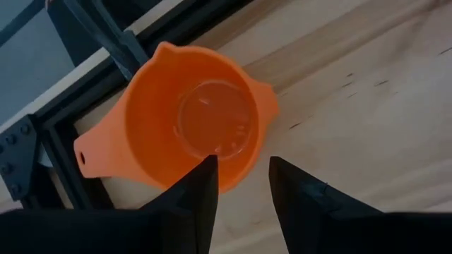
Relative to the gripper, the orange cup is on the left.
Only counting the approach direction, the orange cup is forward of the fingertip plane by 62 millimeters.
